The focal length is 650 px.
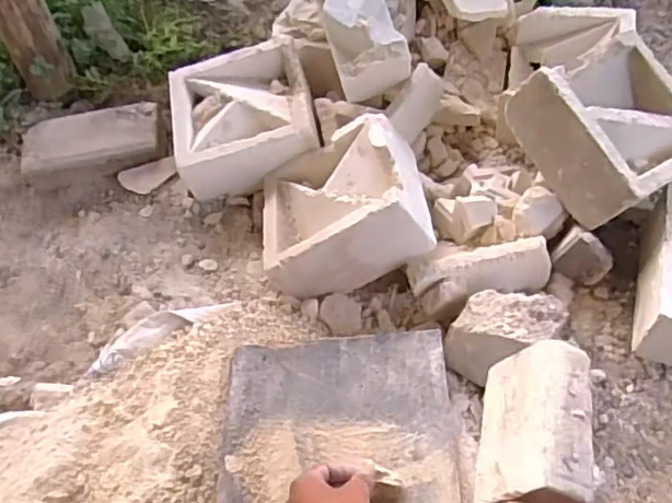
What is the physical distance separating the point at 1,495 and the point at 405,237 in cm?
54.1

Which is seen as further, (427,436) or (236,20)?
(236,20)

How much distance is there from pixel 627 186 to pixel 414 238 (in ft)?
0.834

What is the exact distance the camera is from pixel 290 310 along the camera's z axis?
32.52 inches

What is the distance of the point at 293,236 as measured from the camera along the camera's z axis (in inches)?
34.44

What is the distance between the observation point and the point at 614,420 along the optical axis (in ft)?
2.391

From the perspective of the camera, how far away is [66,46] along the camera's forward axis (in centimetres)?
112.4

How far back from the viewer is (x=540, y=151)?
2.712 feet

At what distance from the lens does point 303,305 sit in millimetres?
822

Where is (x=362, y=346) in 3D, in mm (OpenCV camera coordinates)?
(31, 109, 739)

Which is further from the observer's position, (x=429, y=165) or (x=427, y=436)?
(x=429, y=165)

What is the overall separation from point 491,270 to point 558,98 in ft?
0.727

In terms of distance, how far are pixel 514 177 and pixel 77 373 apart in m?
0.658

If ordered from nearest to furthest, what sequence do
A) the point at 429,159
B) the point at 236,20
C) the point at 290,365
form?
the point at 290,365, the point at 429,159, the point at 236,20

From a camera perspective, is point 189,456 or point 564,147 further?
point 564,147

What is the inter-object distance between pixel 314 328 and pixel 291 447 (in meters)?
0.174

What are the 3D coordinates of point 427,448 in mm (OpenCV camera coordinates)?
(94, 203, 655)

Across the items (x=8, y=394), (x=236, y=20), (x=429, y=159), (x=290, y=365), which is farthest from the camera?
(x=236, y=20)

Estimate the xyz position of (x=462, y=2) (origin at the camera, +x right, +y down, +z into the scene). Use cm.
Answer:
(19.8, -38.9, 101.7)

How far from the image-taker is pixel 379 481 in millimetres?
624

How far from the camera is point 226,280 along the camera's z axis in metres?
0.887

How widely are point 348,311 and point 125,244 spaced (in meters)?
0.366

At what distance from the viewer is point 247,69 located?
100.4 cm
